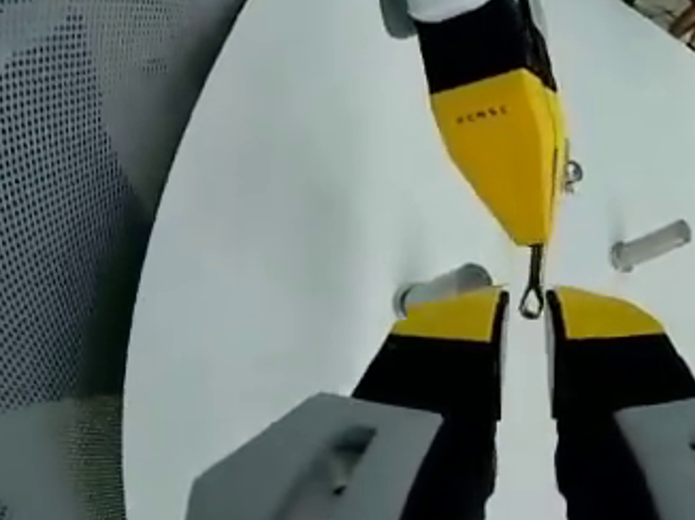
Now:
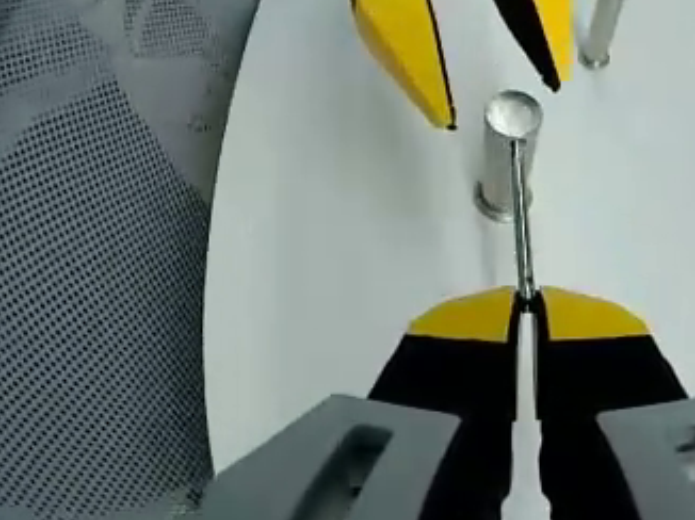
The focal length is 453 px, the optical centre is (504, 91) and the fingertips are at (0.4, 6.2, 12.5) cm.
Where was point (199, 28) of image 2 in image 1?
[183, 0]
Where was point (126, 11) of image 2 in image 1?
out of view
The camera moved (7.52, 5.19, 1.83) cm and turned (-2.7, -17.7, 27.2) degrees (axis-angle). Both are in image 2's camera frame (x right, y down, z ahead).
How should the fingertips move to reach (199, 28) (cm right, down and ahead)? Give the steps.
Same point in image 1: (183, 0)
Lens distortion: noticeable, but triangulation still works here
Without the rotation = (183, 0) rotated by (2.7, 17.7, -27.2) degrees = (346, 98)
Parallax in x = 346 − 199 = 147 px
Pixels from centre = 346 − 504 = -158 px
Depth = (focal length × move right − pixels from centre × move ahead) ÷ parallax = (453 × 7.52 − (-158) × 1.83) ÷ 147 = (3406.56 − (-289.14)) ÷ 147 = 3695.7 ÷ 147 = 25.1 cm
Right of the camera ≈ -20.4 cm
Down from the camera ≈ -4.2 cm
Offset = (right, down, depth) − fingertips = (-20.4, -4.2, 25.1) − (0.4, 6.2, 12.5) = (-20.8, -10.4, 12.6) cm
Between the fingers? no
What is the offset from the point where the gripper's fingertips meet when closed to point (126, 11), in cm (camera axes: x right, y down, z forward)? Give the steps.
Same point in image 1: out of view, so can't triangulate
Depth by eye ≈ 19.2 cm
Right of the camera ≈ -22.0 cm
Down from the camera ≈ -4.7 cm
Offset = (right, down, depth) − fingertips = (-22.0, -4.7, 19.2) − (0.4, 6.2, 12.5) = (-22.4, -10.9, 6.7) cm
Between the fingers? no
